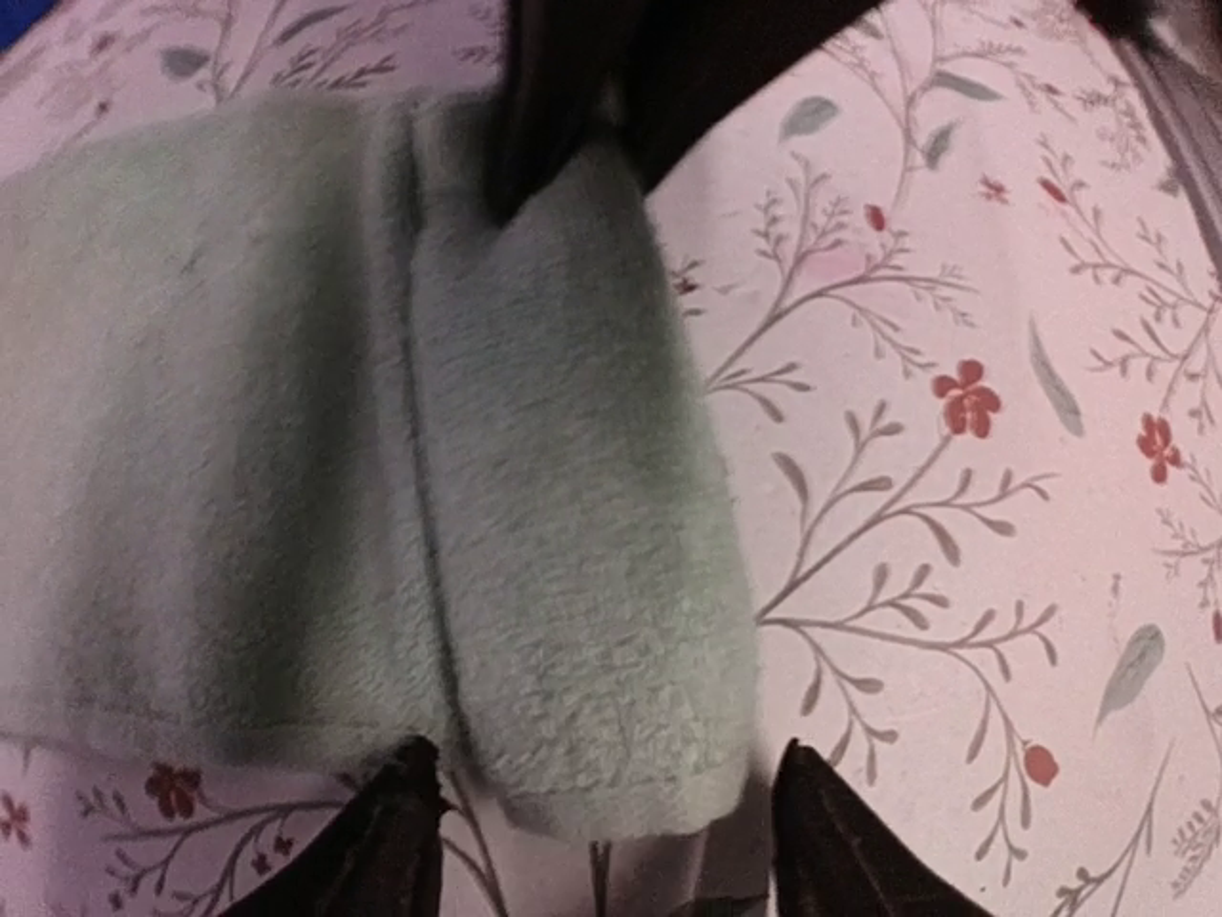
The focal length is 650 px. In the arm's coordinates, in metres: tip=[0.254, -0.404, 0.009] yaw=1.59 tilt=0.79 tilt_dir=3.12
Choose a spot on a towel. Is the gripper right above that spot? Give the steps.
Towel: at (363, 476)
Where the gripper would land: (608, 778)
Error right in the image ~ -0.040 m
Error up in the image ~ 0.048 m
Image right, in the arm's axes = (cos(yaw), sin(yaw)) = (cos(1.59), sin(1.59)) = (-0.019, 1.000)
Image up, in the arm's axes = (-sin(yaw), cos(yaw)) = (-1.000, -0.019)
Move = error right * image right + error up * image up = -0.040 * (-0.019, 1.000) + 0.048 * (-1.000, -0.019) = (-0.047, -0.041) m
Goal = tip + move = (0.254, -0.404) + (-0.047, -0.041) = (0.207, -0.445) m
Length of the move = sqrt((-0.047)**2 + (-0.041)**2) = 0.062 m
Lined up (within 0.02 m)? 0.062 >= 0.02, so no
